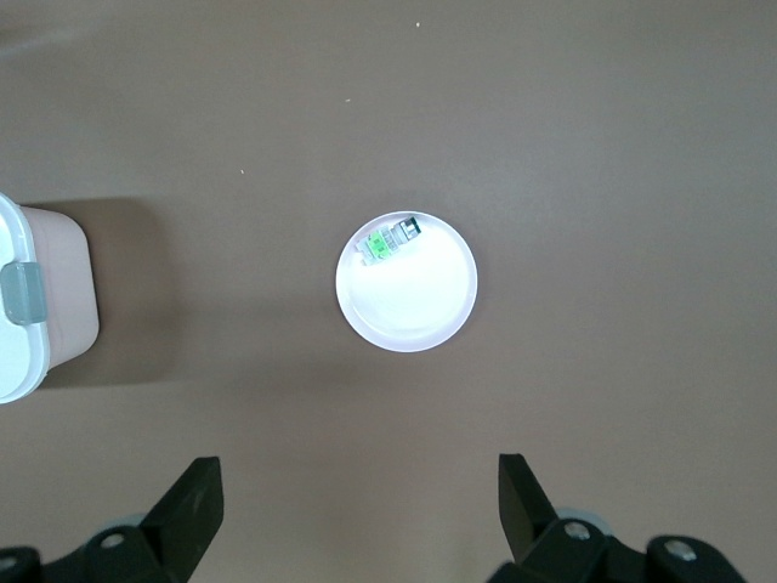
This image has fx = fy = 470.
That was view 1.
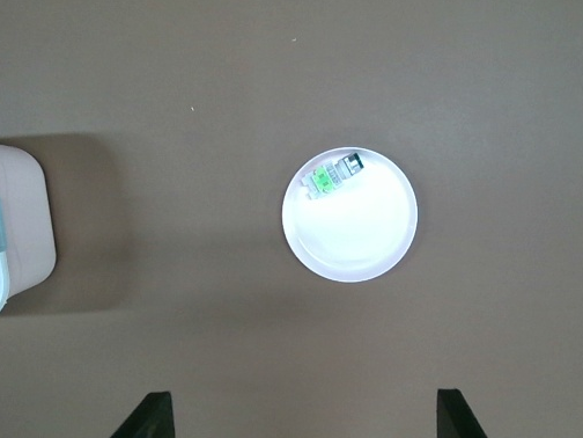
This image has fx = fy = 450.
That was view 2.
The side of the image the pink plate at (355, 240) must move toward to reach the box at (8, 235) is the left.
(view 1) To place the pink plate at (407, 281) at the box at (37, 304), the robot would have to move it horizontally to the left in the image.
